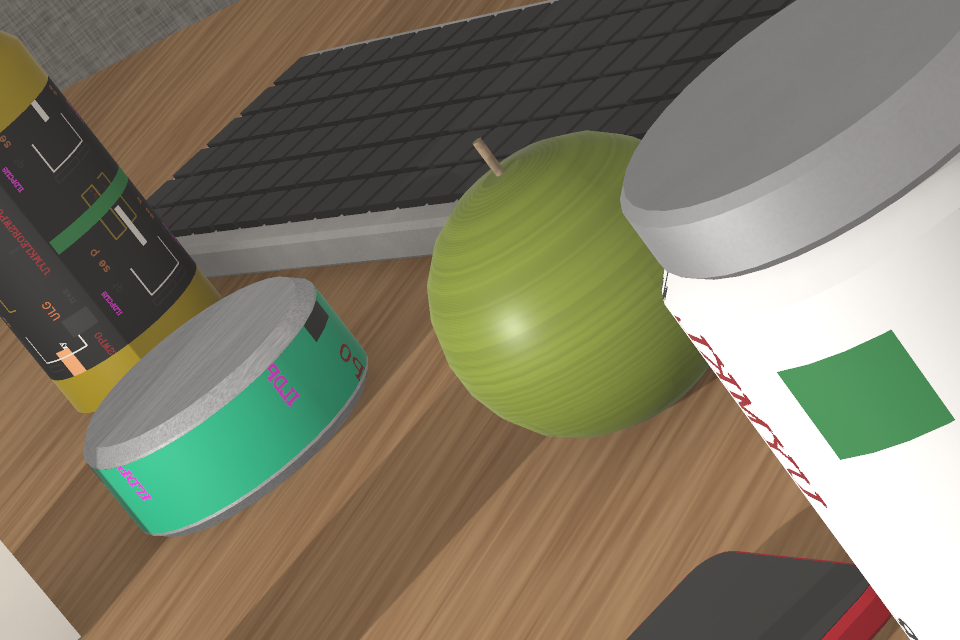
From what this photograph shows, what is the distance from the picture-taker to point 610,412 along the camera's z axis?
79.6 centimetres

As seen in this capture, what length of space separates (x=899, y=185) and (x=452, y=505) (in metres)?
0.341

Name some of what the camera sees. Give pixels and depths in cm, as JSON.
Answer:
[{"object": "can", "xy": [226, 407], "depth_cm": 93.7}]

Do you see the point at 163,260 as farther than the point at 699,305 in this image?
Yes

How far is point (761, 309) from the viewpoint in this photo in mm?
542

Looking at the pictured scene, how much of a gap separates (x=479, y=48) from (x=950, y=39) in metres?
0.611

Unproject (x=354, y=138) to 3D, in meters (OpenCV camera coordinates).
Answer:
(-0.043, -0.063, 1.141)

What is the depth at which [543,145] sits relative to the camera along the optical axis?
0.809 meters

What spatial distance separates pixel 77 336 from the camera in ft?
3.645

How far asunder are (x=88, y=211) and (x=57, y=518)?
110mm

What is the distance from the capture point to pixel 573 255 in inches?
30.70

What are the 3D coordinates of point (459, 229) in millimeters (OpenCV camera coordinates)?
(-5, -22, 801)

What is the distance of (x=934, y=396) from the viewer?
53.9cm

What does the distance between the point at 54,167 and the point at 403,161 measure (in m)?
0.118

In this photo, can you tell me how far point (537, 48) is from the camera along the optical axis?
1091 mm

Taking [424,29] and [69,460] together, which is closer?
[69,460]

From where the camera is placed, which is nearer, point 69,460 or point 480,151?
point 480,151

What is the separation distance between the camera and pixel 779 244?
0.535 metres
